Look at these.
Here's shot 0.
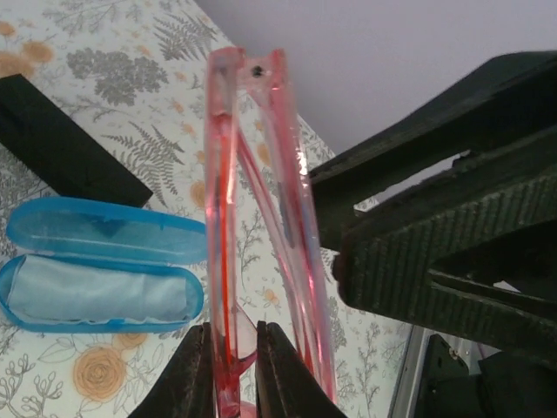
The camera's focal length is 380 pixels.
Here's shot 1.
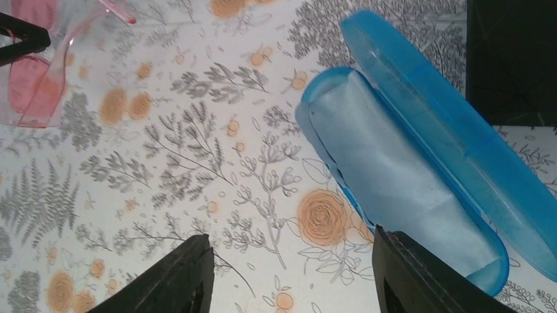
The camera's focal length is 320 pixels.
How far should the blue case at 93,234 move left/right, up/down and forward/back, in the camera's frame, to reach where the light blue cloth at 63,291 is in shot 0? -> left 2.2 cm, down 4.4 cm, back 0.5 cm
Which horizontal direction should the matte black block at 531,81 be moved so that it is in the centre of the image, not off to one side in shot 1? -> left
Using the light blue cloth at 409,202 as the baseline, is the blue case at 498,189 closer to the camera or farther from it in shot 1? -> closer
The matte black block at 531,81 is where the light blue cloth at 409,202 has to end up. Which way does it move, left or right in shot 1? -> right
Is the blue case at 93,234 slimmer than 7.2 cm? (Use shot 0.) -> no
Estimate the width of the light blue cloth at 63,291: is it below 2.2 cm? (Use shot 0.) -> no
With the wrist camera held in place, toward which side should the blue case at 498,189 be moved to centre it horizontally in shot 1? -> left
